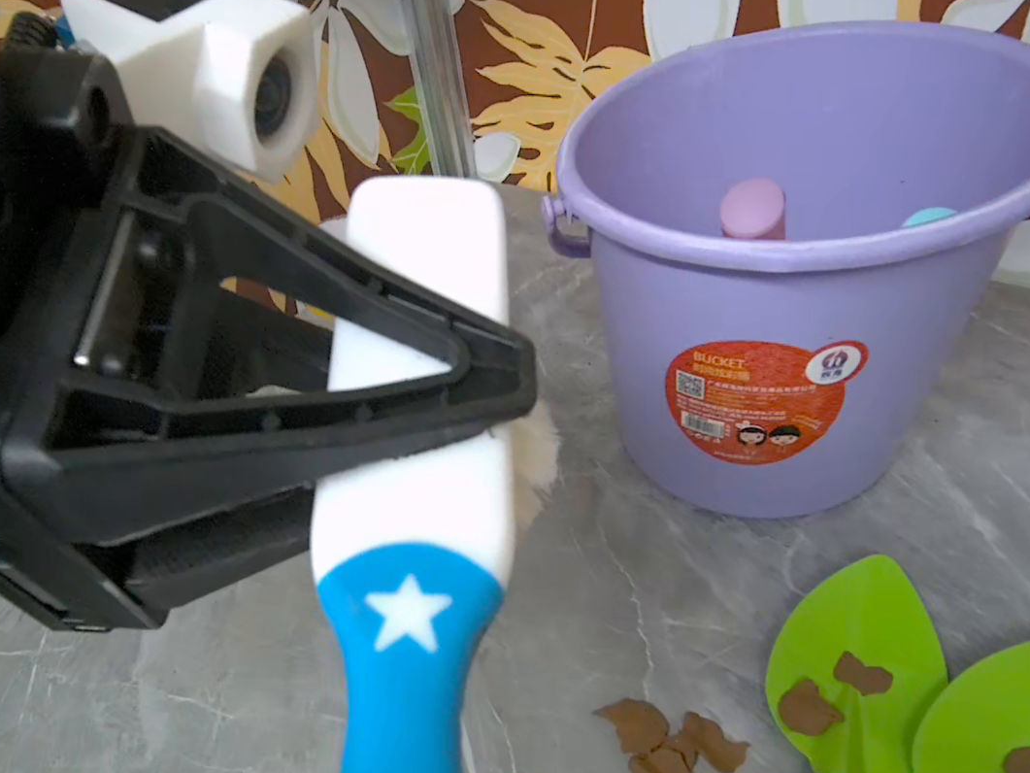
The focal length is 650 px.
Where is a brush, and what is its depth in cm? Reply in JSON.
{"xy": [407, 601], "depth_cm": 10.3}
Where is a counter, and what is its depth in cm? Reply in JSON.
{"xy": [115, 754], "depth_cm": 37.0}
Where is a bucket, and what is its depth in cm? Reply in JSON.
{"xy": [819, 298], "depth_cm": 25.1}
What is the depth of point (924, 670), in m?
0.297
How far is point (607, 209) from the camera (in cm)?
27.4
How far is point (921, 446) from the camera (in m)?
0.381
